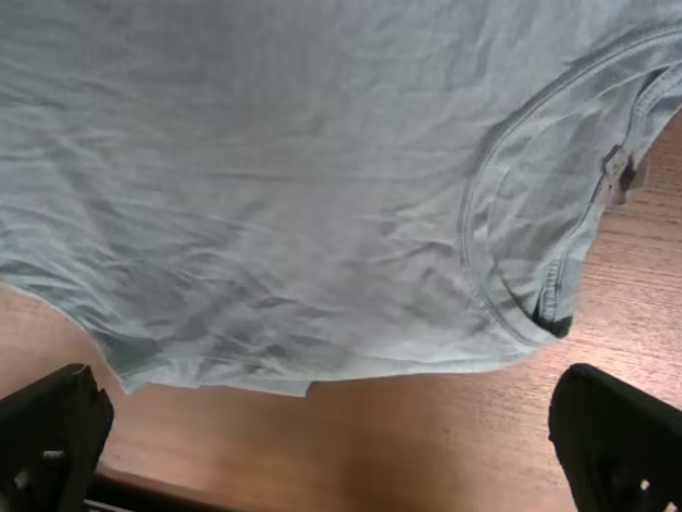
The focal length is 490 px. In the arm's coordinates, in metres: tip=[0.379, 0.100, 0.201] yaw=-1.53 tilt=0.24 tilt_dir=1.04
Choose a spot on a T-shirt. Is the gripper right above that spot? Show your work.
T-shirt: pixel (287, 181)
Going straight down, the gripper lands at: (399, 221)
Gap right in the picture ≈ -0.070 m
Gap up in the picture ≈ 0.023 m
Picture right, in the arm's axes = (cos(yaw), sin(yaw)) = (cos(-1.53), sin(-1.53)) = (0.041, -0.999)
Picture up, in the arm's axes = (-sin(yaw), cos(yaw)) = (0.999, 0.041)
Move = gap right · picture right + gap up · picture up = -0.070 · (0.041, -0.999) + 0.023 · (0.999, 0.041) = (0.020, 0.071) m
Goal = tip + move = (0.379, 0.100) + (0.020, 0.071) = (0.399, 0.171) m
Distance to move = √(0.020² + 0.071²) = 0.074 m
Lined up (within 0.02 m)? 0.074 ≥ 0.02, so no
